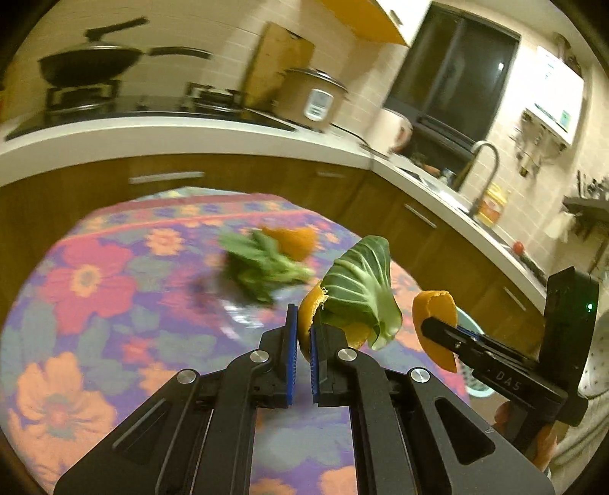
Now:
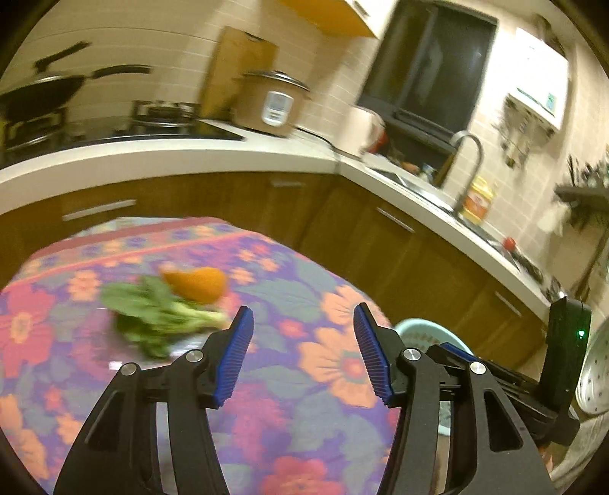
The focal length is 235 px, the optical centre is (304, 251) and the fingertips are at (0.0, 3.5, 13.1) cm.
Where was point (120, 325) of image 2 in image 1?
[231, 270]
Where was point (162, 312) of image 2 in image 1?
[271, 261]
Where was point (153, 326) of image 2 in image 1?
[264, 271]
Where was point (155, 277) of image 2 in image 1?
[260, 233]
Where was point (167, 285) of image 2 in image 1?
[272, 239]
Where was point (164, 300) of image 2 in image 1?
[272, 251]
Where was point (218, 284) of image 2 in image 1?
[313, 243]
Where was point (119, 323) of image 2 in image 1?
[230, 268]
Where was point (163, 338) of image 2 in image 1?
[269, 284]
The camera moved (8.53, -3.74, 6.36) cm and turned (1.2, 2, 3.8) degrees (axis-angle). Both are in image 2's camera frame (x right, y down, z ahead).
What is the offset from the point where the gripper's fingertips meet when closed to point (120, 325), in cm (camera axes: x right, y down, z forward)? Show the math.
Match in image 1: (231, 270)
Lens distortion: too large to triangulate
Estimated depth: about 15.1 cm
Right of the camera: about -16.1 cm
Down from the camera: about 6.5 cm
Offset = (right, down, depth) - fingertips = (-16.1, 6.5, 15.1) - (0.0, 3.5, 13.1) = (-16.1, 3.0, 2.0) cm
Between the fingers? no
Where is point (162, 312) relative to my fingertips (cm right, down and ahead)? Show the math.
Match in image 1: (271, 261)
Lens distortion: too large to triangulate
Estimated depth: about 17.8 cm
Right of the camera: about -12.7 cm
Down from the camera: about 5.5 cm
Offset = (right, down, depth) - fingertips = (-12.7, 5.5, 17.8) - (0.0, 3.5, 13.1) = (-12.7, 2.0, 4.7) cm
Between the fingers? no
